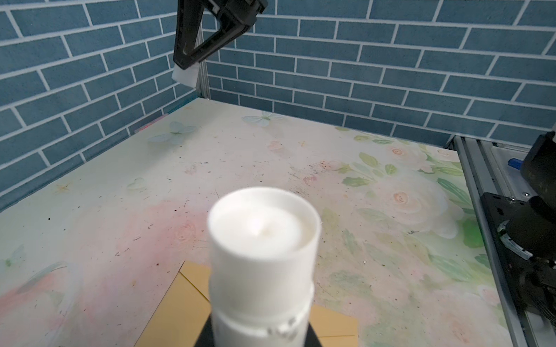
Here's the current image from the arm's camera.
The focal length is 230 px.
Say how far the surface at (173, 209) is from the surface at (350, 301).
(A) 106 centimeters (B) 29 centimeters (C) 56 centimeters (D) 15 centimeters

(B)

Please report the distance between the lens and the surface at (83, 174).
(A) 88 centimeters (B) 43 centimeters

(B)

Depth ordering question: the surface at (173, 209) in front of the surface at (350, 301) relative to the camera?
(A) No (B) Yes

(A)

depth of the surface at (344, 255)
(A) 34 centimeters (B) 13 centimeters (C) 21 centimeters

(A)

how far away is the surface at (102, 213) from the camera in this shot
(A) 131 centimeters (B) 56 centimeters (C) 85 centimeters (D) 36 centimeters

(D)

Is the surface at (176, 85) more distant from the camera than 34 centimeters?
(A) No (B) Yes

(B)

